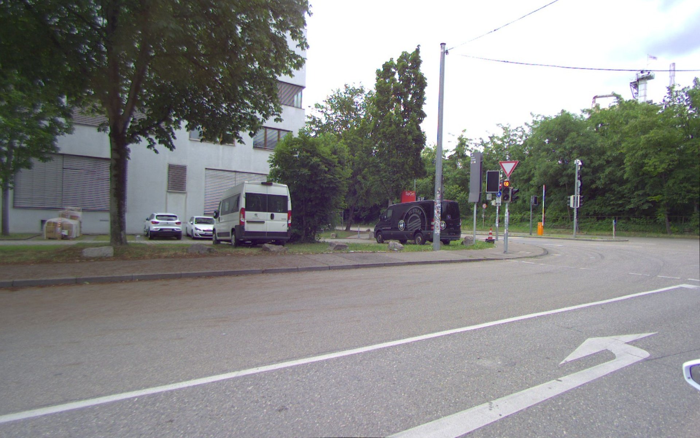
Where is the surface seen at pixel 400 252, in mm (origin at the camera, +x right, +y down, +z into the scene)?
(1831, 1143, 13814)

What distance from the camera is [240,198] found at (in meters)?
13.1

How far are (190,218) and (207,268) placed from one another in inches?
790

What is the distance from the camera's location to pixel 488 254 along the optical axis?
14.6 meters

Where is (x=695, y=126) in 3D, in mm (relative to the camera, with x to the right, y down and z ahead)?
(27315, -7287, 28629)

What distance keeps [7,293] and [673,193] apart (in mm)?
40643

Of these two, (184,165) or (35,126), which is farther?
(184,165)

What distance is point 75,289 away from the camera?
675 centimetres

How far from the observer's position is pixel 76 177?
76.6ft

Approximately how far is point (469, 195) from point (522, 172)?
3145 cm

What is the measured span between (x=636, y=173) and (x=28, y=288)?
42.7m

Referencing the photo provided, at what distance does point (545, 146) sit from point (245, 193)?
3913 centimetres

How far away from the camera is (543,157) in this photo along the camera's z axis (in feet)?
127

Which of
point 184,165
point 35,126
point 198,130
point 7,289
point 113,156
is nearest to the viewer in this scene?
point 7,289

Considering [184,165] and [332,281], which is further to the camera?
[184,165]

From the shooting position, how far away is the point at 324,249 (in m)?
13.4

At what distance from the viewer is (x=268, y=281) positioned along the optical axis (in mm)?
8142

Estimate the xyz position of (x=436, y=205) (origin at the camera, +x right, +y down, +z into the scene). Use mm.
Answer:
(3831, -716, 16369)

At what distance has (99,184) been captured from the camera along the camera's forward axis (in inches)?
947

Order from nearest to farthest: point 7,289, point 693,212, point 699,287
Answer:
point 7,289 < point 699,287 < point 693,212

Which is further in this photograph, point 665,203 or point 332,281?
point 665,203

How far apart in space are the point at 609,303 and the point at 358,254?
296 inches

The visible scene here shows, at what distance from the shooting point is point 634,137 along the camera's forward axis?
31.2 meters
